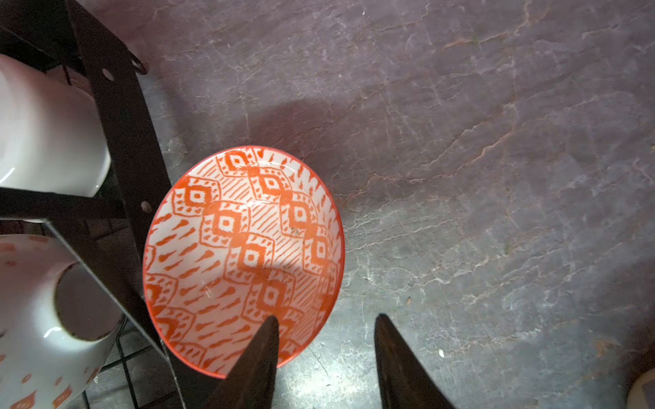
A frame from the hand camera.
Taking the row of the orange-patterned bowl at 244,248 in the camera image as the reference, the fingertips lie below it.
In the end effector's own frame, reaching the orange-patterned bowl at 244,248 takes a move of 2.3 inches left, 0.9 inches down and 3.1 inches forward.
